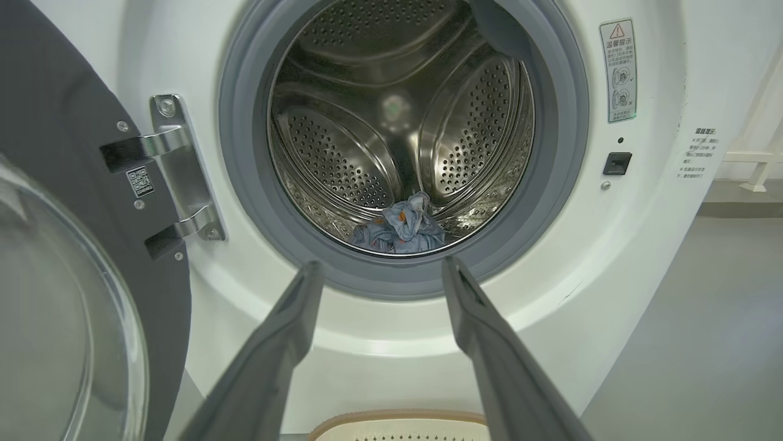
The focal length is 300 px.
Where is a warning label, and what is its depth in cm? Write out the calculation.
Position in the image: (619, 71)
Opposite edges: (616, 21), (625, 120)
Apparent size = sqrt((625 - 616)^2 + (120 - 21)^2) = 99 px
True size: about 8.3 cm
Distance = focal length * true size / apparent size = 300 * 8.3 / 99 = 25.2 cm
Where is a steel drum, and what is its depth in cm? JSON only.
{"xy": [397, 122], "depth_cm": 60.0}
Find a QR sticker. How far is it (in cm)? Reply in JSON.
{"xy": [139, 182], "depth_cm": 21.6}
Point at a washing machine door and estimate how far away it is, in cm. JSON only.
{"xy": [54, 122], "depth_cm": 15.8}
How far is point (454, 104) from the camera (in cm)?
58.6
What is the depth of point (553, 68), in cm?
23.9
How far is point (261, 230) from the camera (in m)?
0.306
